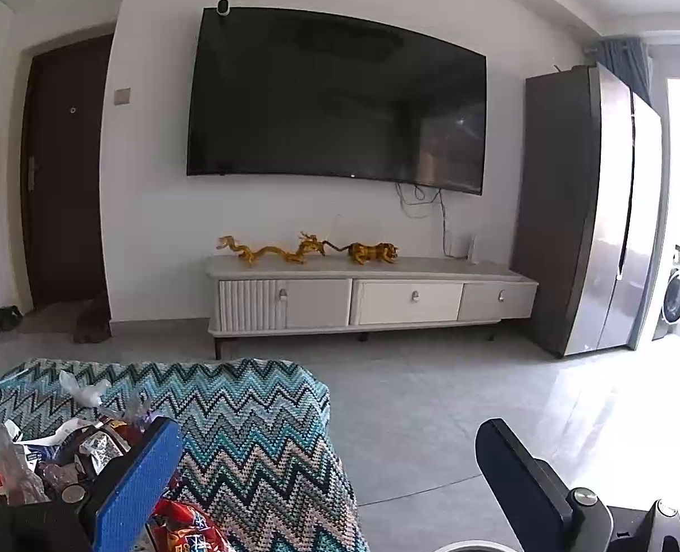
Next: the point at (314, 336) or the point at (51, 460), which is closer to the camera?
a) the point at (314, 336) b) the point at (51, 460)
b
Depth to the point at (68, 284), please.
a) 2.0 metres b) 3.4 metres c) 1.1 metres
a
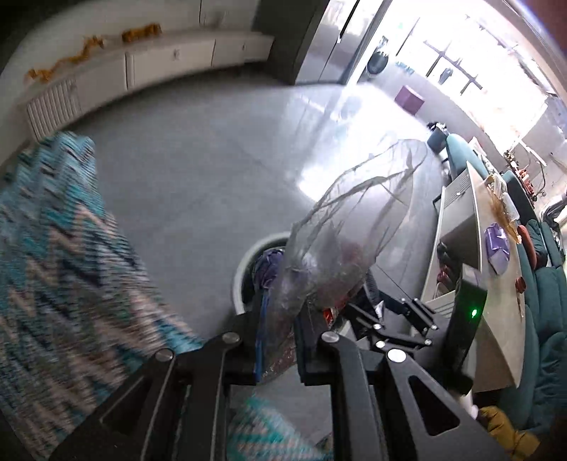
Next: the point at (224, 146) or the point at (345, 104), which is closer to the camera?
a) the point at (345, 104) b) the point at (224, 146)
b
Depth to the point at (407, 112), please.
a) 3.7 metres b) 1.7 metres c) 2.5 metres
c
